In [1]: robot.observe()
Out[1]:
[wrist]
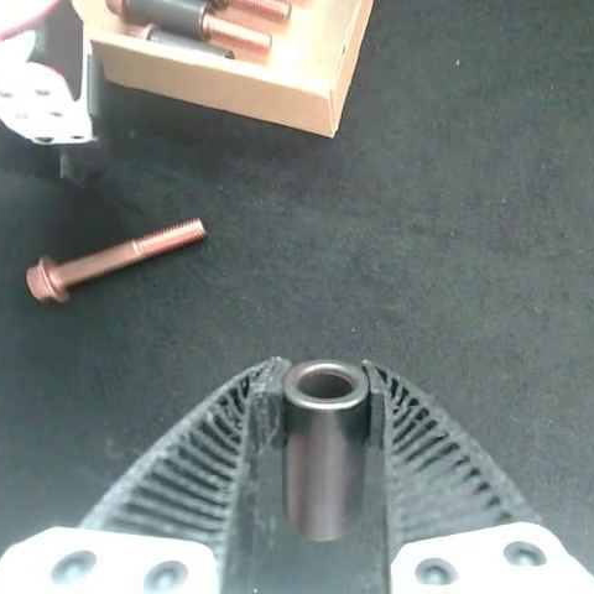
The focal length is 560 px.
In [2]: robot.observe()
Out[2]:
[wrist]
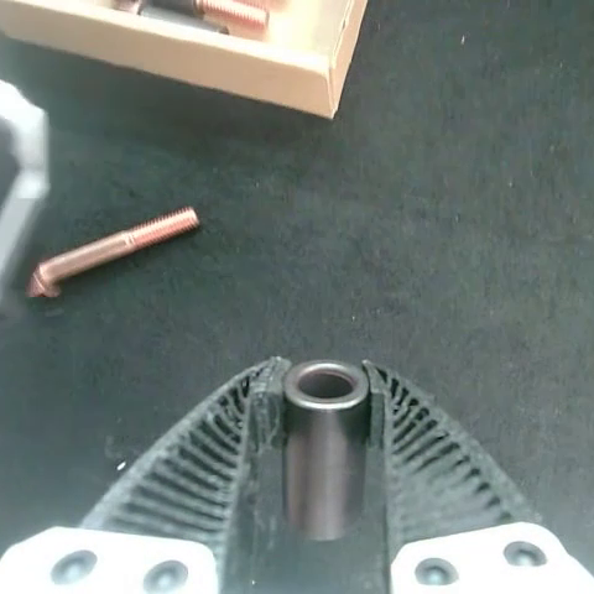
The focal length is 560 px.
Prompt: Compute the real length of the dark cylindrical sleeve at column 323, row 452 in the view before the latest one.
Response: 43mm.

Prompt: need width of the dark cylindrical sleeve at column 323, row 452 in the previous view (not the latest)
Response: 18mm.

